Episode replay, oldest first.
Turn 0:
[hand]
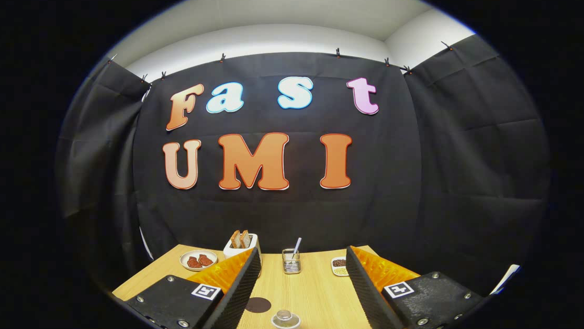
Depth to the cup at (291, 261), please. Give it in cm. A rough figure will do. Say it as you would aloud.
Sixty centimetres.
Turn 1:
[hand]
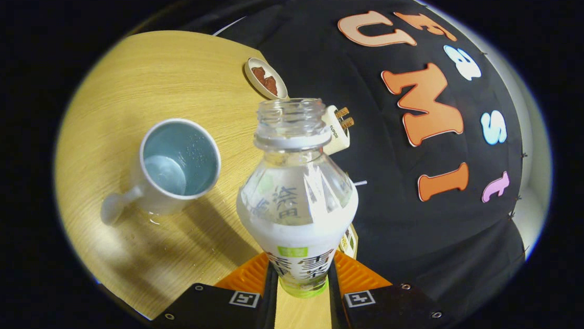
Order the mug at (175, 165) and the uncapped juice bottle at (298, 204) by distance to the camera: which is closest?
The uncapped juice bottle.
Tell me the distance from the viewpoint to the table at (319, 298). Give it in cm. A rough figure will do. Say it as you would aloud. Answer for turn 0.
Thirty-eight centimetres.
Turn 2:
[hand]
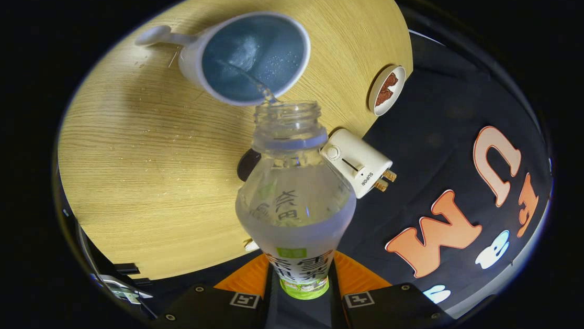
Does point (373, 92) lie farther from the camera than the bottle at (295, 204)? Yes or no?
Yes.
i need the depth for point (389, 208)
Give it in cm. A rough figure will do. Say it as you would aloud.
Fifty-two centimetres.
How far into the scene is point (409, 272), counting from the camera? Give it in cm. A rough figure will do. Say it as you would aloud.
Forty-two centimetres.
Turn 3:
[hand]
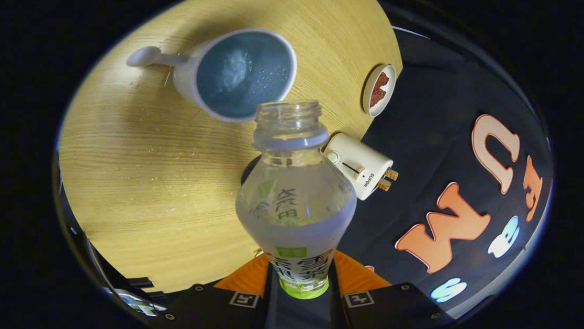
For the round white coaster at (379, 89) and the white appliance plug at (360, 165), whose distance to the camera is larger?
The round white coaster.
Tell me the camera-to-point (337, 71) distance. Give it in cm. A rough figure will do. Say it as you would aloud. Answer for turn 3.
Twenty-nine centimetres.
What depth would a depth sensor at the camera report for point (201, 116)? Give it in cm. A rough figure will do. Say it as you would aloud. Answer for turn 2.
Nineteen centimetres.
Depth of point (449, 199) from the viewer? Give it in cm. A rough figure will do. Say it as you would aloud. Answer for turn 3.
Forty centimetres.
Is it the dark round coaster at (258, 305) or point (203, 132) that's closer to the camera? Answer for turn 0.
The dark round coaster at (258, 305).
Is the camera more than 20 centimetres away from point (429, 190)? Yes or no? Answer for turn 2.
Yes.
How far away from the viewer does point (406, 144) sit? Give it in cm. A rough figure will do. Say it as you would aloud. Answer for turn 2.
Fifty-two centimetres.
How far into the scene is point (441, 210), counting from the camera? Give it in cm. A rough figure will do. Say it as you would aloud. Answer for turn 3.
Forty-one centimetres.
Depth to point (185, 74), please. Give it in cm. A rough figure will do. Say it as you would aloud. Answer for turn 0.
Eighty-seven centimetres.
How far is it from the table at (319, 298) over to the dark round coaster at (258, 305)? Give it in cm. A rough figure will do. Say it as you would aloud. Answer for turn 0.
Twenty centimetres.
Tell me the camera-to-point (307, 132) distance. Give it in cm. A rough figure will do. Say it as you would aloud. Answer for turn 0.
Seventy-nine centimetres.
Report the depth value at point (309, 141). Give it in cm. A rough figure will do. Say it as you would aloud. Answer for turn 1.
Six centimetres.
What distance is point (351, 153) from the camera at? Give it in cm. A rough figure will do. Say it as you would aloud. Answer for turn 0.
Seventy-seven centimetres.
